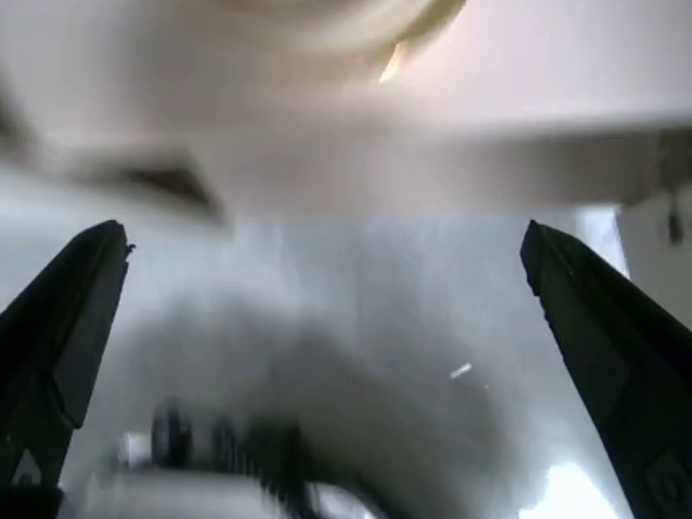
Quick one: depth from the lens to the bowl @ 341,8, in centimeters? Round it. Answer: 26 cm.
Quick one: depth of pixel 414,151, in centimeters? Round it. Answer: 58 cm.
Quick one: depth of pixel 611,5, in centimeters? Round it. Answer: 26 cm.
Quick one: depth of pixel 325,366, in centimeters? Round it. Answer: 69 cm.
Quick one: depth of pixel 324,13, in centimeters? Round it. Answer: 26 cm.
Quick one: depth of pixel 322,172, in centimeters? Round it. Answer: 59 cm.
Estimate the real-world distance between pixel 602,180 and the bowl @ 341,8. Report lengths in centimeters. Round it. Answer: 39 cm.
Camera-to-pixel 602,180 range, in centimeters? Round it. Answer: 56 cm.
